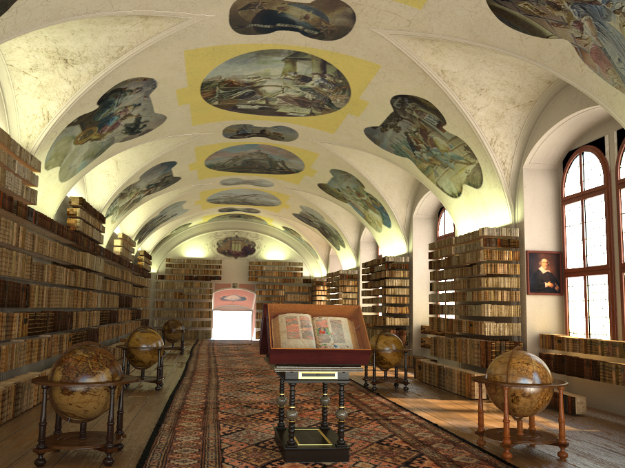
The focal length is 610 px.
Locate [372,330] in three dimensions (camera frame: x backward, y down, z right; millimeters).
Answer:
(-23088, 3651, 2256)

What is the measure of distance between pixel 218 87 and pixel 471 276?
307 inches

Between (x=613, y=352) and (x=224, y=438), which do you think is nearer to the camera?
(x=224, y=438)

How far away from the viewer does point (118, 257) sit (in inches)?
916

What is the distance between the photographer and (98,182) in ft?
65.5

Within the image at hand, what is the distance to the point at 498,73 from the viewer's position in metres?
12.6

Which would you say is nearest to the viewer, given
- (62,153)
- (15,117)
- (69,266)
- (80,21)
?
(80,21)

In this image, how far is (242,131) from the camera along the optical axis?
1931 centimetres

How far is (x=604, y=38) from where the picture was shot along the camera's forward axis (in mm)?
9237

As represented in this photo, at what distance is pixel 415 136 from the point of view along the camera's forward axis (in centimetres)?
1603

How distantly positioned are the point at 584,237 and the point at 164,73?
9771 millimetres

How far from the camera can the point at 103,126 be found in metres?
14.6

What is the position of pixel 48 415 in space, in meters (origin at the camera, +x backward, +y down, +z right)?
(-10.44, 3.13, -4.55)

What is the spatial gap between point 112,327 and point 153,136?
332 inches

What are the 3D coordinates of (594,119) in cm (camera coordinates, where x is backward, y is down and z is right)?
(-1261, -234, 575)

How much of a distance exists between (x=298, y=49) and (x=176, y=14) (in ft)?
10.2

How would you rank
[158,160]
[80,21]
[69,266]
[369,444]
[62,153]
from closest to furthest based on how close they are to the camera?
[369,444] < [80,21] < [62,153] < [69,266] < [158,160]

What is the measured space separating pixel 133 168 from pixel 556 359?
1383cm

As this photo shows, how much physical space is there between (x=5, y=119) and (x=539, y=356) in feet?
40.6

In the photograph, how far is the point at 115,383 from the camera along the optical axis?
731 centimetres

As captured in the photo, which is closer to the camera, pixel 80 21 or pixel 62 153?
pixel 80 21

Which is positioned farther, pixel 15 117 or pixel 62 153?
pixel 62 153

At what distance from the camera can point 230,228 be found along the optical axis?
3862 cm
